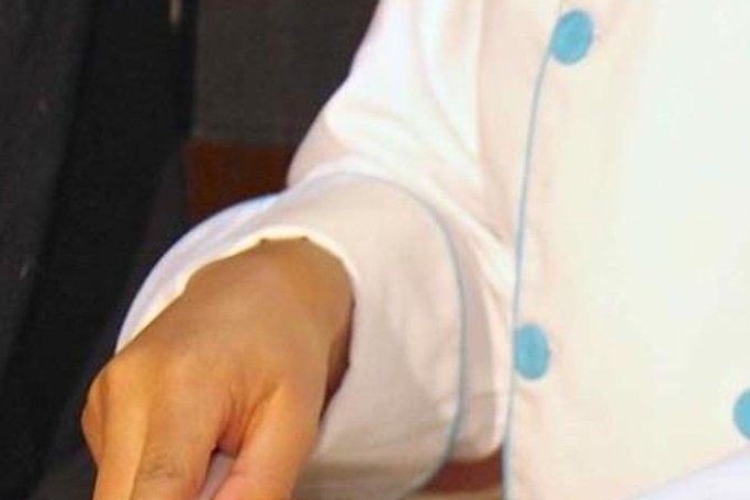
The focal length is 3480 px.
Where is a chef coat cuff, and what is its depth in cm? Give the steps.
Position in the image: (385, 335)
Edge pixels: (290, 190), (429, 478)
Size in the image = √((429 − 290)² + (478 − 190)²) = 320 px
Actual size ≈ 10.5 cm
Depth = focal length × actual size ÷ size in the image = 3480 × 10.5 ÷ 320 = 114.2 cm
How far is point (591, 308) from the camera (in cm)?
112.3
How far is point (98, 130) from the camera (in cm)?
136.5
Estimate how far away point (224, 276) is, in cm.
108.1
